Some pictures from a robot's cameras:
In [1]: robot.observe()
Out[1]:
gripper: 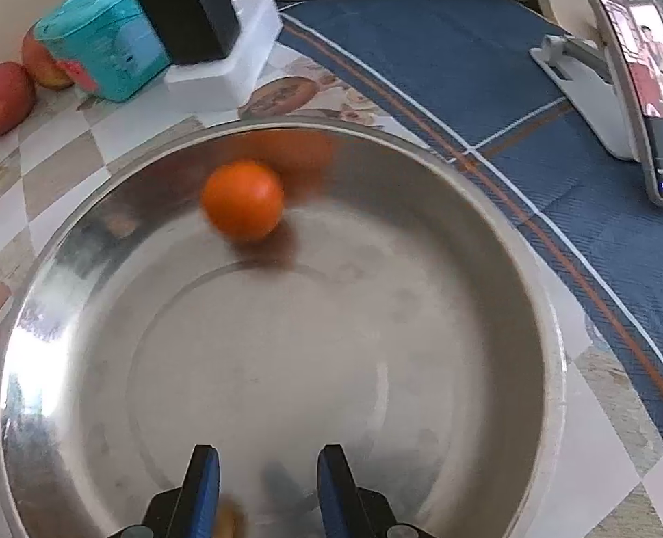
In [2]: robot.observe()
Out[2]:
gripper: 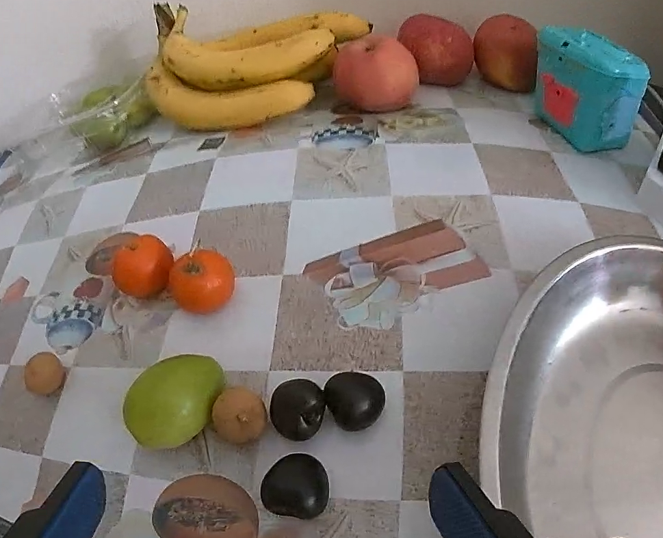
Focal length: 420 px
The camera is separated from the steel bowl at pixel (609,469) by 15 cm.
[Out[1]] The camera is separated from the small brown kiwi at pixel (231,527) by 13 cm.
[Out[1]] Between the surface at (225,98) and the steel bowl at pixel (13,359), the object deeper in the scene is the surface at (225,98).
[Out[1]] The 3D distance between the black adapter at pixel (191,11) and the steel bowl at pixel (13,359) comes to 21 cm.
